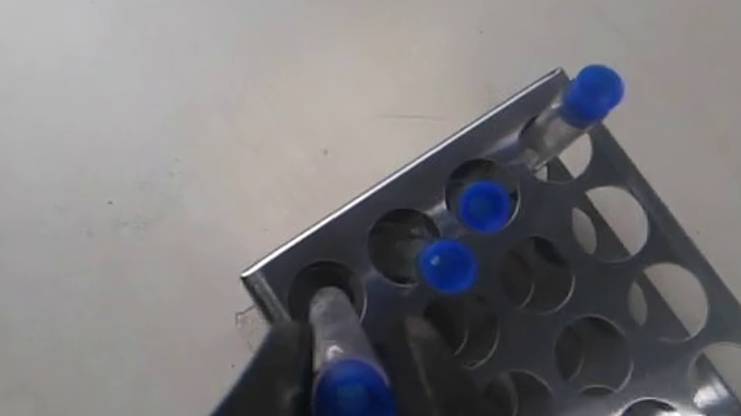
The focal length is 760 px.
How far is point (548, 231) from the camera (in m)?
0.207
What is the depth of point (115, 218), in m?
0.282
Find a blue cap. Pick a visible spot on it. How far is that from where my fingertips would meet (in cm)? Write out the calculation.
Where the fingertips would meet: at (353, 374), depth ≈ 12.0 cm
Blue cap: at (594, 95), depth ≈ 18.0 cm
Ahead = object depth - fingertip depth = 18.0 - 12.0 = 6.0 cm
Right of the fingertips ≈ 5.6 cm
Down from the fingertips ≈ -5.0 cm
Distance = √(ahead² + right² + down²) = √(6.0² + 5.6² + (-5.0)²) = 9.6 cm
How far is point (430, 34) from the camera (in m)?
0.304
